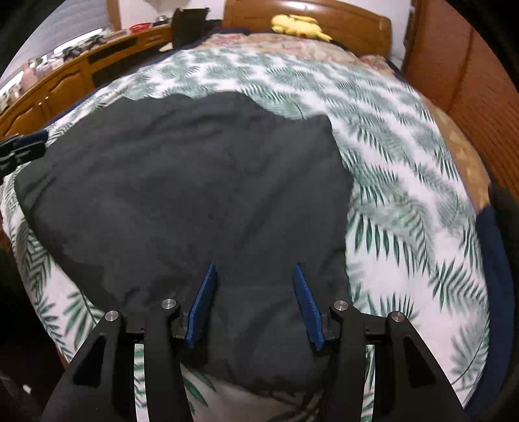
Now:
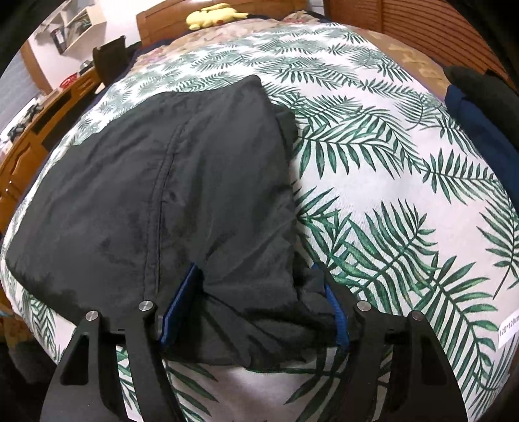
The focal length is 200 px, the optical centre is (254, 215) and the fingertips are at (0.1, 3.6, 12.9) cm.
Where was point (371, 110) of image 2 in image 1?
[413, 200]
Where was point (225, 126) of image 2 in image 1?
[297, 167]
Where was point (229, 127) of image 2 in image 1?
[300, 170]
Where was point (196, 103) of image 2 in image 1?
[271, 126]
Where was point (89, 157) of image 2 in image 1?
[149, 128]
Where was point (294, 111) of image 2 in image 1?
[353, 175]
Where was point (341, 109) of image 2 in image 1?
[390, 189]
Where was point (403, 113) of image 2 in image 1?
[438, 213]
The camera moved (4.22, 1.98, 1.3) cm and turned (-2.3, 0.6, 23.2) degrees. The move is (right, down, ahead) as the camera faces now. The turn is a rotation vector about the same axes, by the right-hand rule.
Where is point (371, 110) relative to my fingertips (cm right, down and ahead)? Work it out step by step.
In image 1: (413, 200)
Lens distortion: too large to triangulate
Depth ~ 19.6 cm
Right of the camera ~ 14.8 cm
Down from the camera ~ -13.2 cm
Offset = (right, down, depth) - fingertips = (14.8, -13.2, 19.6) - (0.1, 3.6, 12.9) = (14.7, -16.8, 6.7) cm
Between the fingers? no
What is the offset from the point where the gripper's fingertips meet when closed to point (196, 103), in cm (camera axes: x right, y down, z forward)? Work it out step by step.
In image 1: (271, 126)
Lens distortion: too large to triangulate
Depth ~ 20.7 cm
Right of the camera ~ -7.0 cm
Down from the camera ~ -13.6 cm
Offset = (right, down, depth) - fingertips = (-7.0, -13.6, 20.7) - (0.1, 3.6, 12.9) = (-7.1, -17.2, 7.8) cm
Between the fingers? no
